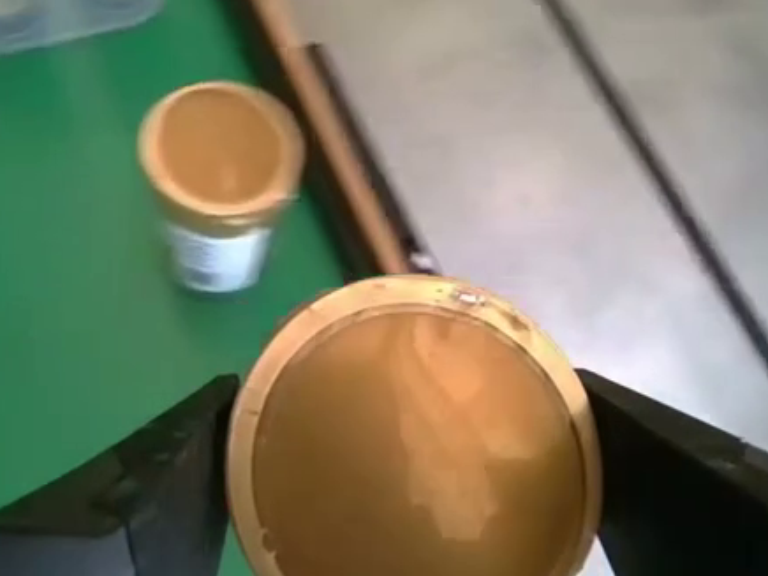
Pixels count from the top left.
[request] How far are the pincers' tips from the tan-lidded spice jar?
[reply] ~2.1 centimeters
